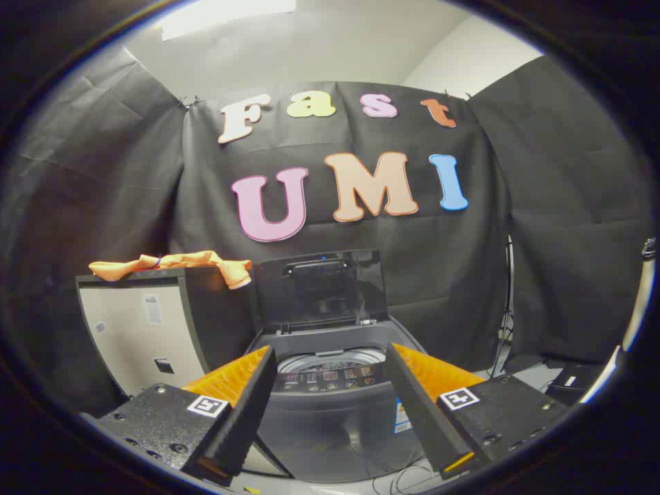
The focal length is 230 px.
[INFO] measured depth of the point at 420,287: 31.3 in.
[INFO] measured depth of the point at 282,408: 10.9 in.
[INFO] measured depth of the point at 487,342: 32.1 in.
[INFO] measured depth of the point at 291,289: 22.4 in.
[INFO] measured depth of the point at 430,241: 32.0 in.
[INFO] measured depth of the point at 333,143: 32.4 in.
